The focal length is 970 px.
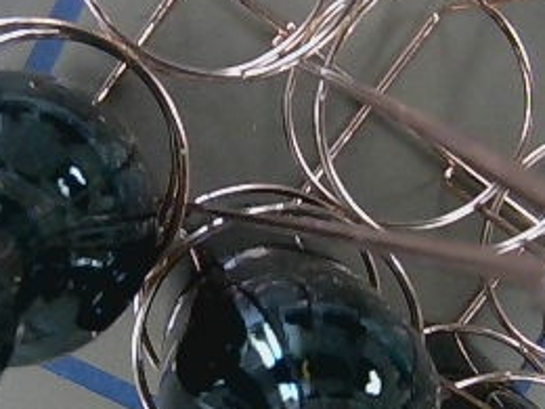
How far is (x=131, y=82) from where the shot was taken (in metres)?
0.377

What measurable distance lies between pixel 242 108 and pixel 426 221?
8.8 centimetres

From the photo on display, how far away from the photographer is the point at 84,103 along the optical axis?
239mm

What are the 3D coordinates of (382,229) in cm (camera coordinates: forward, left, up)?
(39.5, -4.5, -1.0)

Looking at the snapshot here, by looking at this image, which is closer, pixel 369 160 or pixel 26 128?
pixel 26 128

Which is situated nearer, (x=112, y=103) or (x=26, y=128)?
(x=26, y=128)

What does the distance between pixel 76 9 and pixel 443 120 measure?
0.151 m

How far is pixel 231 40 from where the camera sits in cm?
38.1

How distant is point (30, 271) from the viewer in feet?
0.635

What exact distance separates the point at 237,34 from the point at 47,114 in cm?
16.6

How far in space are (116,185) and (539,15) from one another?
23.1cm

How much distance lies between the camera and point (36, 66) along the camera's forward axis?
374 millimetres

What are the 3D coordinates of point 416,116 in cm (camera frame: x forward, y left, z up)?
(39.3, -5.7, 3.5)

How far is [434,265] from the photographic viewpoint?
15.74 inches

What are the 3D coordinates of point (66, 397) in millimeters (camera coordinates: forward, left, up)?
(393, 85, -80)

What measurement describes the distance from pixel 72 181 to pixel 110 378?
194mm

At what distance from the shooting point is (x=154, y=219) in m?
0.240

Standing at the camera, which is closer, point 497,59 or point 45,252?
point 45,252

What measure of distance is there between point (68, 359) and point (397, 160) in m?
0.156

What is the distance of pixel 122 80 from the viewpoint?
377mm

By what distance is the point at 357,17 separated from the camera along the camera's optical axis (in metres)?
0.384
